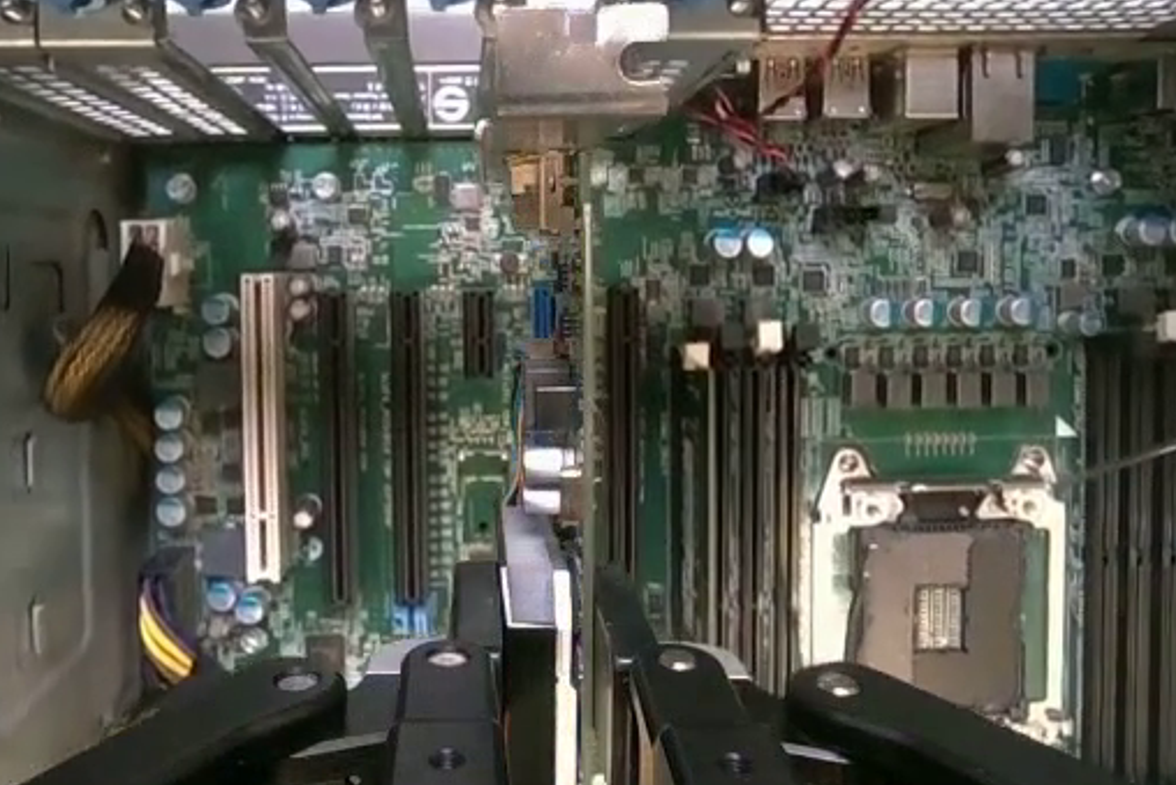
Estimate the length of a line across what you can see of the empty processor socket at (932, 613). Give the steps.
True size ~ 5.1 cm
Opposite edges: (852, 610), (1021, 617)
Apparent size = sqrt((1021 - 852)**2 + (617 - 610)**2) = 169 px
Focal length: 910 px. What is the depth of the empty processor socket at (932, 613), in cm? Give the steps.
Depth = focal length * true size / apparent size = 910 * 5.1 / 169 = 27.5 cm
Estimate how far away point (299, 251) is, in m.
0.26
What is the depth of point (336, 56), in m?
0.17
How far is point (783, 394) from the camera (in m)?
0.26
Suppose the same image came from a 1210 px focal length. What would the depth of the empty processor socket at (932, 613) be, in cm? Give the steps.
Depth = focal length * true size / apparent size = 1210 * 5.1 / 169 = 36.5 cm
